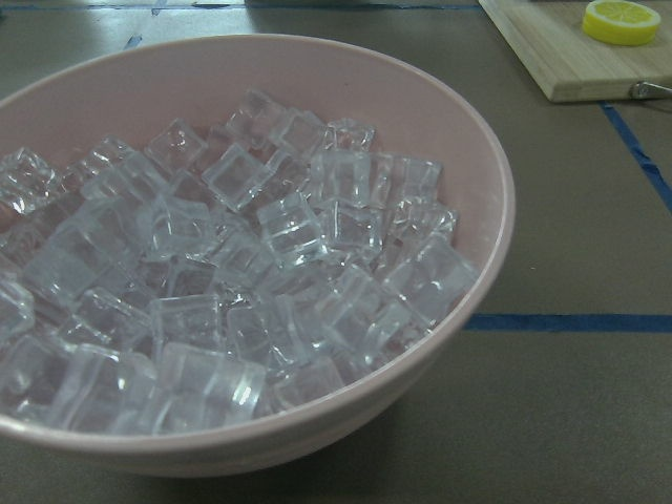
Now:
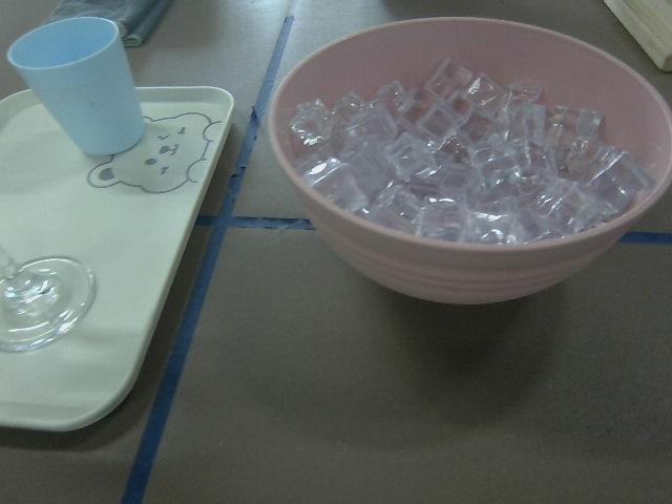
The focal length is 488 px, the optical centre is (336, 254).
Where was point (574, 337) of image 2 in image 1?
[404, 485]
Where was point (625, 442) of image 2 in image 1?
out of view
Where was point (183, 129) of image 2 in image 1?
out of view
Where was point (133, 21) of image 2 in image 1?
out of view
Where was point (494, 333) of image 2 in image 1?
[290, 483]
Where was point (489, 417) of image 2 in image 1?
out of view
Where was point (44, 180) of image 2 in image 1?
out of view
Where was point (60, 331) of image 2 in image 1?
out of view
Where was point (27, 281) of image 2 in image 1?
out of view
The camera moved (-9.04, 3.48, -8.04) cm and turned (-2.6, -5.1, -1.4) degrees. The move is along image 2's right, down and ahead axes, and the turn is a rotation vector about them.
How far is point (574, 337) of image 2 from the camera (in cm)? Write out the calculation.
Same point in image 1: (404, 485)
Lens distortion: small
Corrected for the turn = (404, 485) rotated by (2.6, 5.1, 1.4) degrees = (442, 464)
Shift in x = 442 - 574 = -132 px
Pixels from centre = 442 - 336 = 106 px
Depth = (focal length * move right - pixels from centre * move ahead) / shift = (488 * (-9.04) - 106 * (-8.04)) / (-132) = (-4411.52 - (-852.24)) / (-132) = -3559.28 / (-132) = 27.0 cm
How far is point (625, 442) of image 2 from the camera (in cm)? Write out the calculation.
Same point in image 1: out of view, so can't triangulate
Depth: about 23.0 cm
